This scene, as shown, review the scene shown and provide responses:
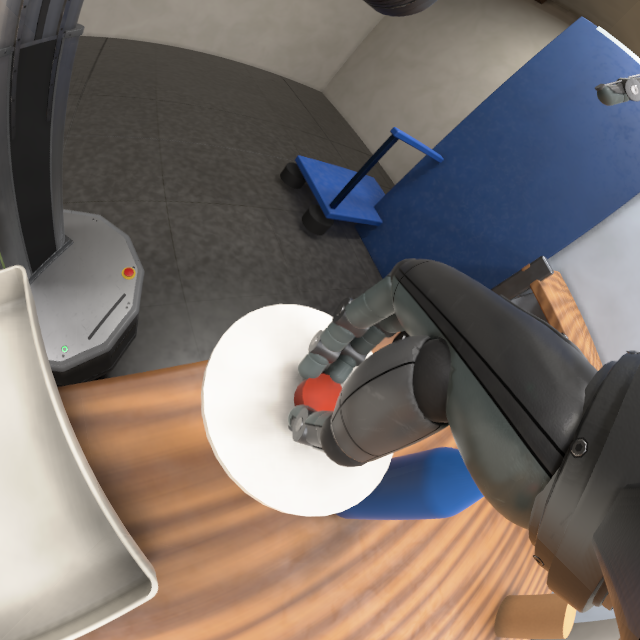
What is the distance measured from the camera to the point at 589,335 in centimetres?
108.1

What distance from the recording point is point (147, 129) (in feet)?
4.966

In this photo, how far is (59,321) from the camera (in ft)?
2.136

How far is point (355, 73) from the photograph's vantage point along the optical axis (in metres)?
3.316

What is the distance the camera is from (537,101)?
107.7 centimetres

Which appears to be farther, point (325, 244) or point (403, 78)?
point (403, 78)

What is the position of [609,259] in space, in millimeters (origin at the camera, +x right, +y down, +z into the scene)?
(1406, -294, 1016)

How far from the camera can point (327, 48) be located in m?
3.108

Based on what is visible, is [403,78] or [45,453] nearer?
[45,453]

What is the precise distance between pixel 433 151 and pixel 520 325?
185.2 centimetres

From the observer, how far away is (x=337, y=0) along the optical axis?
239.2cm

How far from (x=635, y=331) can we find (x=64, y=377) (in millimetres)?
2273

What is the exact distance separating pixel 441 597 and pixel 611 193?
1.706 metres

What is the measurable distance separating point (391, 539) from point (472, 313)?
420 mm

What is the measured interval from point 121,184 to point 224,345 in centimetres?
158.1

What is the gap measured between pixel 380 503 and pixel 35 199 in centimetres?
91.2

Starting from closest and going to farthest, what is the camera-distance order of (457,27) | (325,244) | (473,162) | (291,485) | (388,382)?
(388,382) → (291,485) → (473,162) → (325,244) → (457,27)

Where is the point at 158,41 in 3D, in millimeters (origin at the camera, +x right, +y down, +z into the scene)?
(-1851, -3191, 2166)

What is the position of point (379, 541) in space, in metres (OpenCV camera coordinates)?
(0.082, 0.304, 0.345)

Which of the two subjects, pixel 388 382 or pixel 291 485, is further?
pixel 291 485

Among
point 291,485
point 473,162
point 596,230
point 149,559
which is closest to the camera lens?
point 291,485

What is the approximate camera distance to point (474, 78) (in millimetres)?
2221

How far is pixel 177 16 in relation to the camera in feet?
6.475
